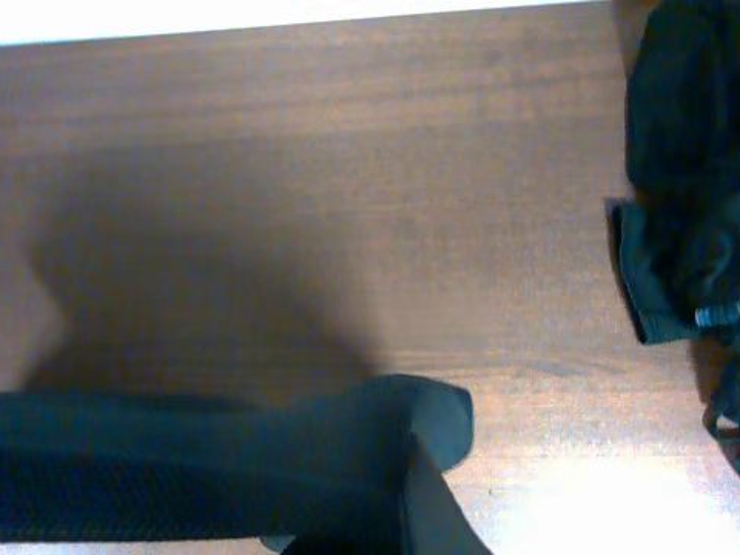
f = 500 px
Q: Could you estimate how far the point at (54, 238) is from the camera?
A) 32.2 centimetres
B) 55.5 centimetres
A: B) 55.5 centimetres
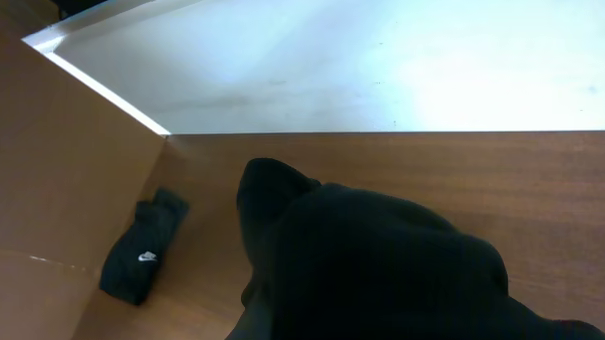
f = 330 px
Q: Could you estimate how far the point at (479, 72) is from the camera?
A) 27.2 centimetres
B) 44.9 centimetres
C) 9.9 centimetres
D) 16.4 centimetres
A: B) 44.9 centimetres
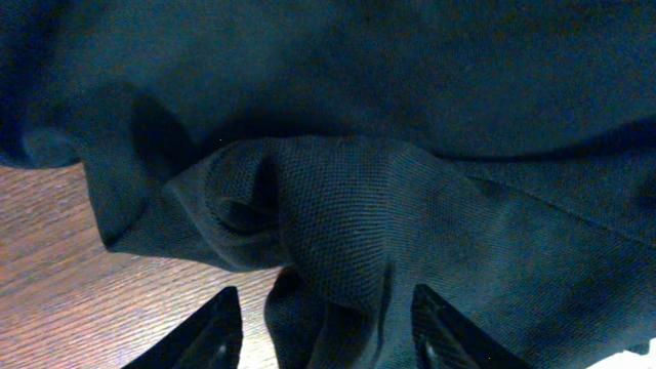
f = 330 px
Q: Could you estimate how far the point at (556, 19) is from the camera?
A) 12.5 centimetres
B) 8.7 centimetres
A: A) 12.5 centimetres
